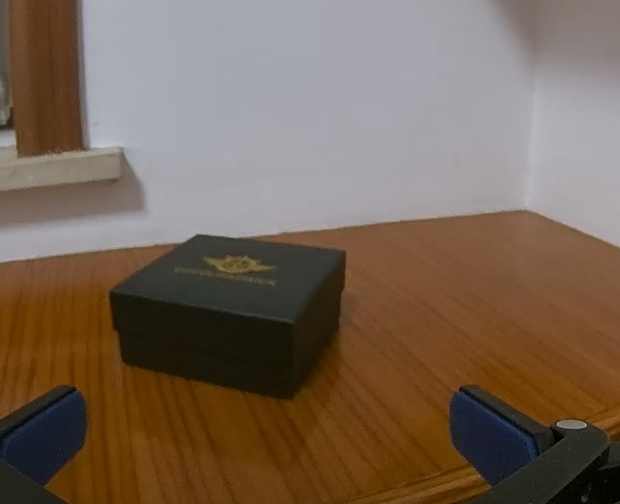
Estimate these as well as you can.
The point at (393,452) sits 29.4 centimetres from the camera.
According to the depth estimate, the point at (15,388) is 33.3 centimetres from the camera.
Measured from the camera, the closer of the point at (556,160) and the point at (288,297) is the point at (288,297).
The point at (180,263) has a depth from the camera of 39.6 centimetres.
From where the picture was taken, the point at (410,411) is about 33.0 centimetres away.
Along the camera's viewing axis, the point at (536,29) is 70.0 centimetres out.
